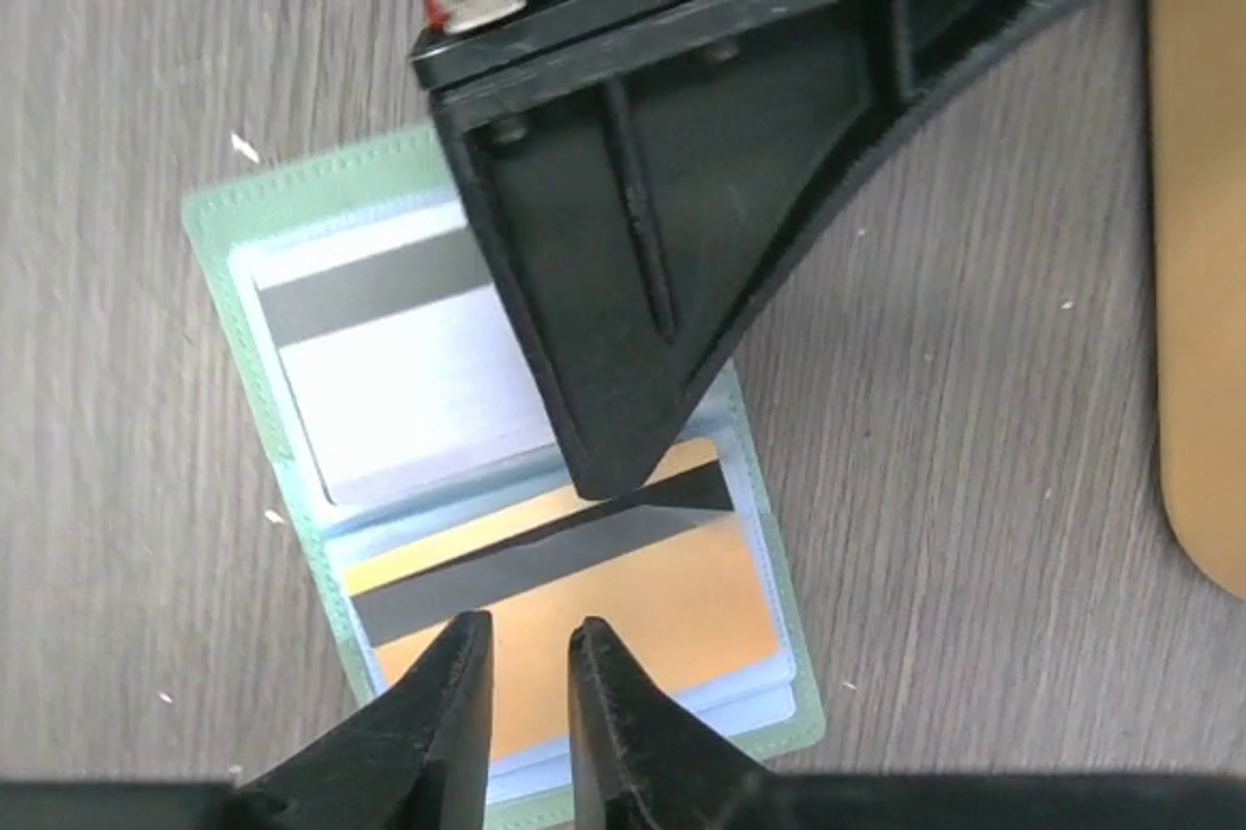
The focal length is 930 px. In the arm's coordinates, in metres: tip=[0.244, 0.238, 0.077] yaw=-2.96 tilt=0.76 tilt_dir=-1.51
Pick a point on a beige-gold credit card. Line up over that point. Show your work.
Beige-gold credit card: pixel (639, 561)
Spot straight below the gripper: (502, 576)
Offset right in the picture ≈ 0.030 m
Offset up in the picture ≈ 0.003 m
Picture right, in the arm's axes = (cos(yaw), sin(yaw)) = (cos(-2.96), sin(-2.96)) = (-0.984, -0.181)
Picture up, in the arm's axes = (-sin(yaw), cos(yaw)) = (0.181, -0.984)
Move = offset right × picture right + offset up × picture up = 0.030 × (-0.984, -0.181) + 0.003 × (0.181, -0.984) = (-0.029, -0.008) m
Goal = tip + move = (0.244, 0.238) + (-0.029, -0.008) = (0.215, 0.230) m
Length of the move = √((-0.029)² + (-0.008)²) = 0.030 m
Lined up already (within 0.02 m)? 0.030 ≥ 0.02, so no
